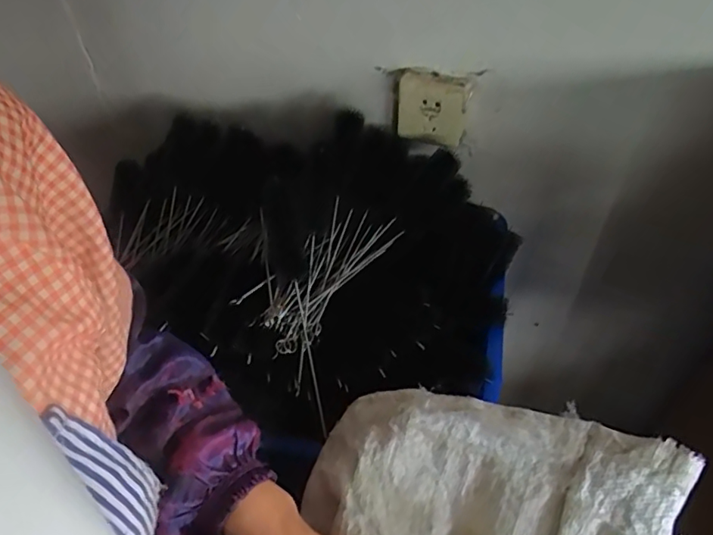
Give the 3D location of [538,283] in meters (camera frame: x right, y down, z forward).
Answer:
(0.317, 0.027, 0.948)

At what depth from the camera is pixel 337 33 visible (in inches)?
28.44

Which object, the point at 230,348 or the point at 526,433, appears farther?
the point at 230,348

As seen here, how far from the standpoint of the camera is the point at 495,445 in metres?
0.44

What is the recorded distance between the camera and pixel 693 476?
41.8 centimetres

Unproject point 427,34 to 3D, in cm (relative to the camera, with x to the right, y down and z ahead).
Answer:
(10.7, -35.0, 81.8)

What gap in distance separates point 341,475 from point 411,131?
46.8cm

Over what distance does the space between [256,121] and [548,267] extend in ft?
1.75

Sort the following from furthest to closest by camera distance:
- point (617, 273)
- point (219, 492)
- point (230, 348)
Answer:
point (617, 273), point (230, 348), point (219, 492)

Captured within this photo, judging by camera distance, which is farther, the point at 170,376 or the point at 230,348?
the point at 230,348

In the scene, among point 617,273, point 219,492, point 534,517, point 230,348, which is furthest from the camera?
point 617,273

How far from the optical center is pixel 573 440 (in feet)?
1.45

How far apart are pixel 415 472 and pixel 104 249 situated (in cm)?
28.8

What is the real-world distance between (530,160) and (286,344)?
44.4cm

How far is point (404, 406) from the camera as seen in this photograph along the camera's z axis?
446 mm

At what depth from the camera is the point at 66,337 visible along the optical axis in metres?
0.22

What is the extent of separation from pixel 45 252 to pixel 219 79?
2.467ft

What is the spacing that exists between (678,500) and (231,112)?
784 mm

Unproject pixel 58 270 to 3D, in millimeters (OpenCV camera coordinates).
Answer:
(-120, 1, 220)

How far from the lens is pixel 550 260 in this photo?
90.3cm

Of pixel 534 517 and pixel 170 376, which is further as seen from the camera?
pixel 534 517

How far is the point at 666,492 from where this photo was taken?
413mm

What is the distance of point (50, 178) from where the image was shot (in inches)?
10.17
